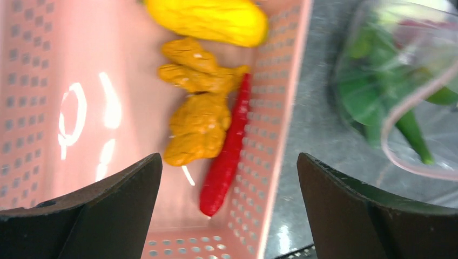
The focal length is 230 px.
With respect to the picture, does the red chili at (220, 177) head down or up to reach the bag at (395, 78)?
Answer: up
If the bag at (395, 78) stays put, which way does the red chili go to reach it, right or left?
Answer: right
